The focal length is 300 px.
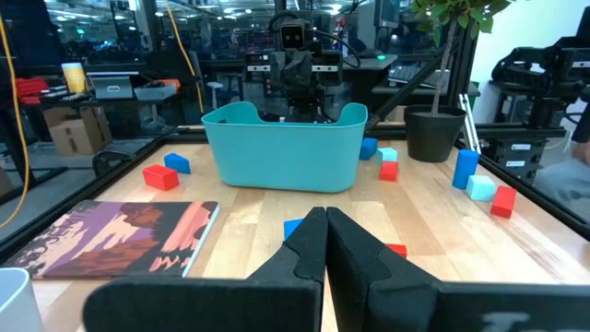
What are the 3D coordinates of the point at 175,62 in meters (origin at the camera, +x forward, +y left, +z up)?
(2.619, 1.079, 0.941)

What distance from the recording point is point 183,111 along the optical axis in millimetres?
2398

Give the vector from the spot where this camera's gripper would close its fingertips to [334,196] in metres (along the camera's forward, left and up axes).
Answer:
(0.394, -0.051, -0.028)

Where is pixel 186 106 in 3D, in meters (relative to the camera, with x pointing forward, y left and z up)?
(2.545, 0.951, 0.533)

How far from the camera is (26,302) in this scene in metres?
0.24

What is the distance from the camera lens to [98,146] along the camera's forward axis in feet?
11.01

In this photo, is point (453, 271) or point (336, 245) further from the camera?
point (453, 271)

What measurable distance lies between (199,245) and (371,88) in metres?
0.95

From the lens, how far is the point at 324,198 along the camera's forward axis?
1.633 ft

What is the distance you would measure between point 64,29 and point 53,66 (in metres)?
0.45

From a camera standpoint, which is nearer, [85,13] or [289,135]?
[289,135]

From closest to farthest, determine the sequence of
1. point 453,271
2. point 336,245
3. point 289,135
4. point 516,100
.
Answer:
1. point 336,245
2. point 453,271
3. point 289,135
4. point 516,100

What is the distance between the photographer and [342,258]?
0.08 metres

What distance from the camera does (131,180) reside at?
0.58 metres

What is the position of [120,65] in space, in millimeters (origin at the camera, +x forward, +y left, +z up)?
(3369, 2025, 1183)

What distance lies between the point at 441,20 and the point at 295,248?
58.0cm

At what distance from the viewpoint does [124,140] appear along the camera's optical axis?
361.5cm

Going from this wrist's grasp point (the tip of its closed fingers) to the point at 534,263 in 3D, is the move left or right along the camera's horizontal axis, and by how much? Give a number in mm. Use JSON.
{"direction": "right", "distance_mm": 266}

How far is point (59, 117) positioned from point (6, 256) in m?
3.73

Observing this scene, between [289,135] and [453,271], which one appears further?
[289,135]

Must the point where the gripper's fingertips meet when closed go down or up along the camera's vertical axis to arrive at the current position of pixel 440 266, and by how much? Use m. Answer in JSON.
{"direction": "down", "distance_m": 0.094}

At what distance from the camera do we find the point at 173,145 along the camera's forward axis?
770 mm

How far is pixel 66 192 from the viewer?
244.4 centimetres

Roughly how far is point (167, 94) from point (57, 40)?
7.867 feet

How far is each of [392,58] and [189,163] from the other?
115.2 centimetres

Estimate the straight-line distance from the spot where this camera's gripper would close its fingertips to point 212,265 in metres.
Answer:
0.28

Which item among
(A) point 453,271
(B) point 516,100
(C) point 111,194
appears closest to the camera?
(A) point 453,271
